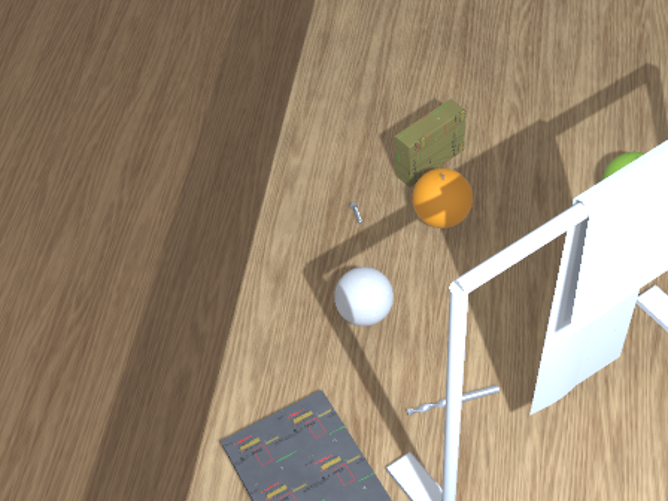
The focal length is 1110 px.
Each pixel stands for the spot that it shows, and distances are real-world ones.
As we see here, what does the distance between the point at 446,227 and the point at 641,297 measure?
0.770 ft

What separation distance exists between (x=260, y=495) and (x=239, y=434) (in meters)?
0.073

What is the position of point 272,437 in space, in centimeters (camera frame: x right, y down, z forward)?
(-6.3, 19.2, 114.0)

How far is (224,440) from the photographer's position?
1.141m

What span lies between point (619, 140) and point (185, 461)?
35.84 inches

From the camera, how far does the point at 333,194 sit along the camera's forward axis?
4.432 ft

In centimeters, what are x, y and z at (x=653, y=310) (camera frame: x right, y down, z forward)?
(35.0, 6.6, 120.5)

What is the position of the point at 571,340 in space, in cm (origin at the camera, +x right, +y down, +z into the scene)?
(21.5, 8.1, 99.6)

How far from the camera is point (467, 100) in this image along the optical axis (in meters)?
1.435

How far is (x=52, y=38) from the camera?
2.526m

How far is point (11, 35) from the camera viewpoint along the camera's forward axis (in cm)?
254.0

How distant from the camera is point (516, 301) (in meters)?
1.238

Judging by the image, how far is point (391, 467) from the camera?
1.110 m

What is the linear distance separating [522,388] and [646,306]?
171 millimetres

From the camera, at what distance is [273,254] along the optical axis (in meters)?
1.300

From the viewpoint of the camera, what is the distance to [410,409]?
3.784ft
